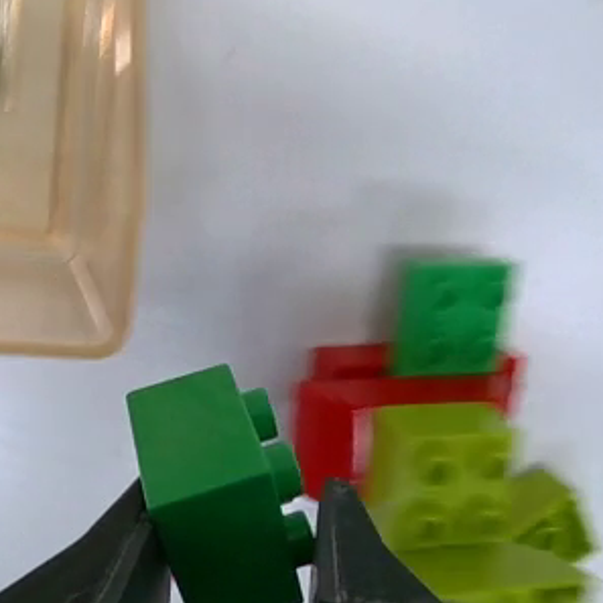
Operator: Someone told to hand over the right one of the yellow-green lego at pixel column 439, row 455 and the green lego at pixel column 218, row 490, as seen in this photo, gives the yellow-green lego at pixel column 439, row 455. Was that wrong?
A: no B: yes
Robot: A
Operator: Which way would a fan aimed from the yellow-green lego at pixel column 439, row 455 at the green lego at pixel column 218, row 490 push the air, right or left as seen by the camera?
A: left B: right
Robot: A
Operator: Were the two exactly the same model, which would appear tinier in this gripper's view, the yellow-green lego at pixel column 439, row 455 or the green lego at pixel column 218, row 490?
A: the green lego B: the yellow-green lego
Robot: B
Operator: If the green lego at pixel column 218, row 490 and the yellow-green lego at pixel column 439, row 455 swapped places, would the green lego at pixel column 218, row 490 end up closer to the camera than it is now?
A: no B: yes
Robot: A
